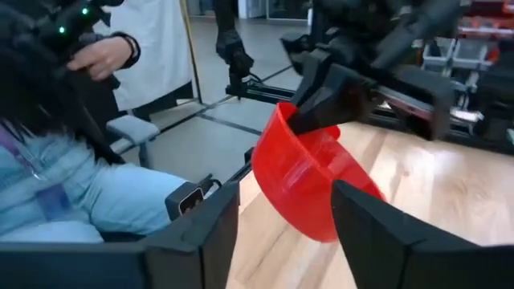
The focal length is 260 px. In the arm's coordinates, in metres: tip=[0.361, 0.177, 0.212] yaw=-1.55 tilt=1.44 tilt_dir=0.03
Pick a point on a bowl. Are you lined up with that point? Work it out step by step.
Bowl: at (309, 172)
Where the gripper would land if it went straight down: below the image
Offset right in the image ≈ 0.016 m
Offset up in the image ≈ 0.028 m
Image right, in the arm's axes = (cos(yaw), sin(yaw)) = (cos(-1.55), sin(-1.55)) = (0.021, -1.000)
Image up, in the arm's axes = (-sin(yaw), cos(yaw)) = (1.000, 0.021)
Move = offset right · image right + offset up · image up = 0.016 · (0.021, -1.000) + 0.028 · (1.000, 0.021) = (0.028, -0.015) m
Goal = tip + move = (0.361, 0.177) + (0.028, -0.015) = (0.389, 0.162) m
Distance to move = √(0.028² + (-0.015)²) = 0.032 m
Lined up (within 0.02 m)? 0.032 ≥ 0.02, so no
